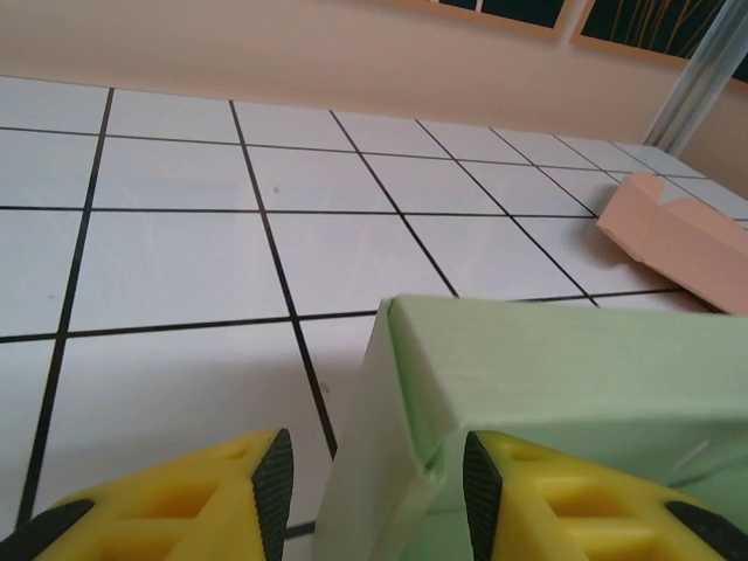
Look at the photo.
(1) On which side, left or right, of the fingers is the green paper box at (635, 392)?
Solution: right
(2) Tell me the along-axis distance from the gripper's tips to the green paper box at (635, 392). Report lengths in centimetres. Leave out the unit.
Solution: 0.7
